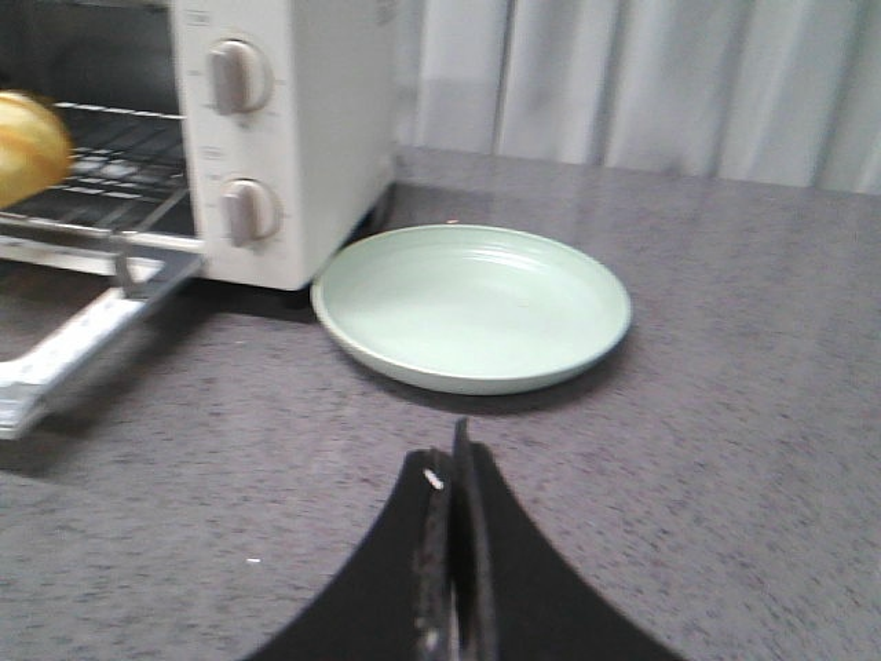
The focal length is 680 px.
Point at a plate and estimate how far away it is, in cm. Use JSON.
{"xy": [450, 309], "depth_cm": 45.2}
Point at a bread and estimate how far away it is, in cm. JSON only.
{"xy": [35, 141], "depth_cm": 38.8}
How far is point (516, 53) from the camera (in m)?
0.69
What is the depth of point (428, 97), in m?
0.74
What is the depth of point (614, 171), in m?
0.72
